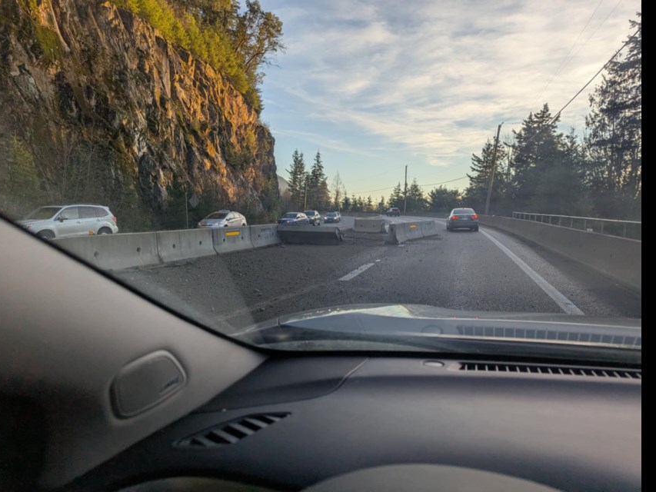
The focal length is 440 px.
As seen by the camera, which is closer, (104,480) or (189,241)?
(104,480)

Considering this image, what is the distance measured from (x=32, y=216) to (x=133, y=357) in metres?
0.89

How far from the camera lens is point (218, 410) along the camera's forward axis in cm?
203

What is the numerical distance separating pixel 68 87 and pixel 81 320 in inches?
843

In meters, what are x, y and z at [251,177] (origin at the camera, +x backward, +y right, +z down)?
(-46.09, -8.06, -7.21)

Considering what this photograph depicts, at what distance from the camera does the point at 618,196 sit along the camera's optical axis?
36329 millimetres

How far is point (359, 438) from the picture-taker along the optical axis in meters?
1.81

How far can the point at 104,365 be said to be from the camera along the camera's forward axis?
5.23 feet

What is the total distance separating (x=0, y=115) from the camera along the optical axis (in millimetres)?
2013

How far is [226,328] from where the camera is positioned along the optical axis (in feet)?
9.00

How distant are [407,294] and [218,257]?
23.9 feet

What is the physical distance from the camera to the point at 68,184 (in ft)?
25.9

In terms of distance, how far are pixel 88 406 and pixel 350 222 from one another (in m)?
45.2

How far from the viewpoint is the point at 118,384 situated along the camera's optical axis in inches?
64.4

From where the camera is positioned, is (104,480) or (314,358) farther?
(314,358)

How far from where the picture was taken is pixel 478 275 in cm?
919

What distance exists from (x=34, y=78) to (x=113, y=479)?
12223 millimetres

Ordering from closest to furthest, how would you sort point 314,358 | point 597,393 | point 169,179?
point 597,393 → point 314,358 → point 169,179

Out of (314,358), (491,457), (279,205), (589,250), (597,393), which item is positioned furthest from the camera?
(279,205)

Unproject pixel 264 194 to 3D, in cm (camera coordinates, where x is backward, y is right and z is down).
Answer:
(-5021, -720, -583)

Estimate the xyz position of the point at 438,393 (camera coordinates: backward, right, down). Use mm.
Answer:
(-2125, 527, 706)

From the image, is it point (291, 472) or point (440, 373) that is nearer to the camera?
point (291, 472)

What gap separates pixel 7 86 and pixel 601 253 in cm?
1193
